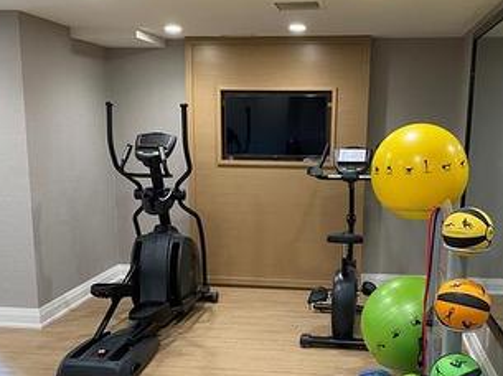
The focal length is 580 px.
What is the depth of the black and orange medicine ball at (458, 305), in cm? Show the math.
Opposite edges: (433, 305), (490, 305)
Real span ~ 24.4 cm
Span in the image = 490 - 433 = 57 px
Distance from the camera = focal length * real span / span in the image = 580 * 24.4 / 57 = 248.3 cm
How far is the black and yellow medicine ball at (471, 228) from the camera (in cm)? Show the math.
Opposite edges: (441, 230), (494, 230)
Real span ~ 22.7 cm
Span in the image = 494 - 441 = 53 px
Distance from the camera = focal length * real span / span in the image = 580 * 22.7 / 53 = 248.4 cm
